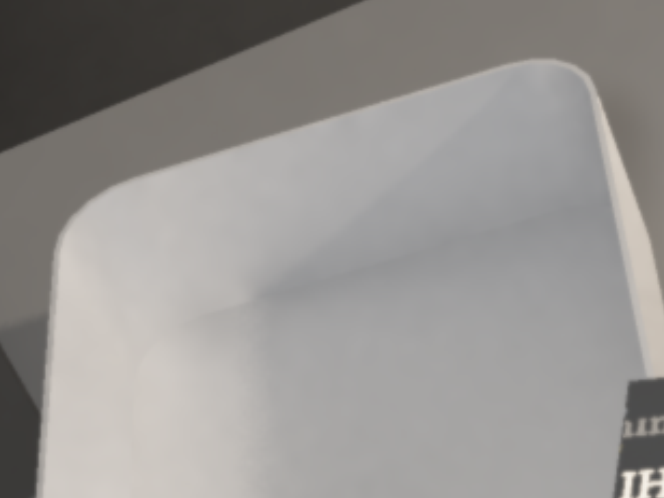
Euclidean distance the bin at pixel (341, 395) to the spot at (229, 423) = 0.051 meters
3D dist the spot at (283, 337) to the spot at (231, 108) = 0.188 meters
measured depth of the spot at (283, 337) = 1.147 meters
the bin at pixel (341, 395) distance from viewpoint = 1.106 meters
depth to the spot at (91, 333) = 1.119 meters
distance camera to the spot at (229, 423) = 1.117 meters
sensor-to-spot at (231, 108) distance = 1.297 meters
the spot at (261, 451) depth from viewpoint = 1.097 meters
